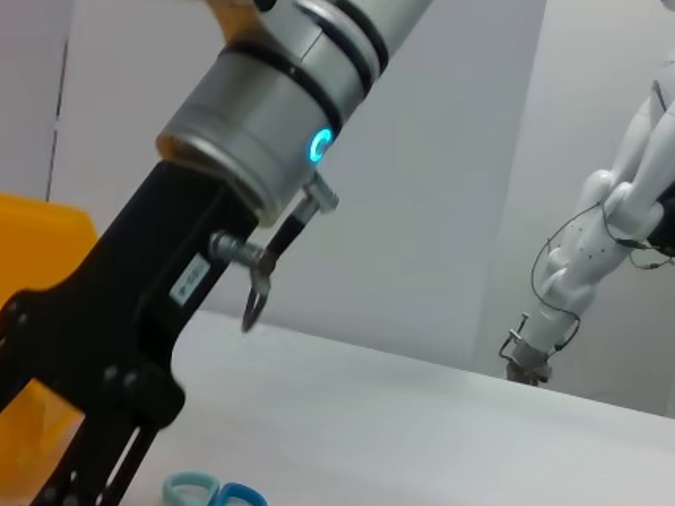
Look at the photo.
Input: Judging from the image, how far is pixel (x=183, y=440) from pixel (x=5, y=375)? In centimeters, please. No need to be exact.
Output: Somewhere around 22 cm.
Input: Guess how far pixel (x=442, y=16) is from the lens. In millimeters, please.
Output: 795 mm or so.
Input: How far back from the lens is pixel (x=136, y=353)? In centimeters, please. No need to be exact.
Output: Looks like 32 cm.
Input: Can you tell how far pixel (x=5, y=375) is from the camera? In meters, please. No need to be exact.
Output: It's roughly 0.34 m from the lens.
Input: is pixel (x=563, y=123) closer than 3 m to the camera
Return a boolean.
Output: True
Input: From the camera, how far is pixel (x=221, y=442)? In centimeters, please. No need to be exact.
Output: Roughly 56 cm from the viewpoint.
